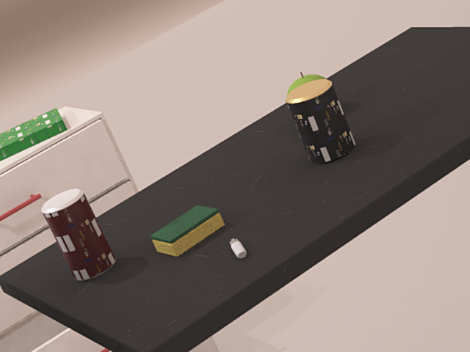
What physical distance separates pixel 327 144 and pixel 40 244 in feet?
3.854

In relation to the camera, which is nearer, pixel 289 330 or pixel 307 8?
pixel 289 330

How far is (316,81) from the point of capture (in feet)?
5.883

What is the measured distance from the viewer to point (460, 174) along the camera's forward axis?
3.413m

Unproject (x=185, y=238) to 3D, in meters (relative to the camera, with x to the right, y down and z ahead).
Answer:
(-0.070, 0.088, 1.685)

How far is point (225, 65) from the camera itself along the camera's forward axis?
18.252 feet

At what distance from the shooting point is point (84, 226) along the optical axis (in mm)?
1706

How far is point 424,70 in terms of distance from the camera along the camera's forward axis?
2.006 m

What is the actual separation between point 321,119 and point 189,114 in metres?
3.321

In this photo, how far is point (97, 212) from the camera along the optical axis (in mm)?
2829

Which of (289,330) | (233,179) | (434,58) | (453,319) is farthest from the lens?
(289,330)

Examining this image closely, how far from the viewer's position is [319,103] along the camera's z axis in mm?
1748

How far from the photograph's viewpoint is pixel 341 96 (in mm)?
2051

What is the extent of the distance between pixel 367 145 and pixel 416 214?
1.531 meters

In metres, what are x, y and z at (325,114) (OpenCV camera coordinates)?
(0.133, -0.091, 1.755)

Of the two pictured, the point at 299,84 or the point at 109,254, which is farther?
the point at 299,84

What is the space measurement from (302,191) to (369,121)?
224mm
